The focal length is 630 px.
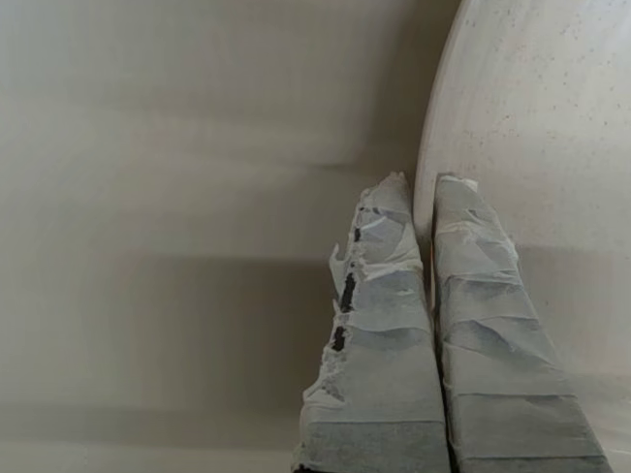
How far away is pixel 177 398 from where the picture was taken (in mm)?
175

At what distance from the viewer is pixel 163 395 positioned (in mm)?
175

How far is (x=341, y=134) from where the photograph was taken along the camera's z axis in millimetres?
136

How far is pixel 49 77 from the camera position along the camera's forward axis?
0.417ft

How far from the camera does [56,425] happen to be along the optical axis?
6.85 inches
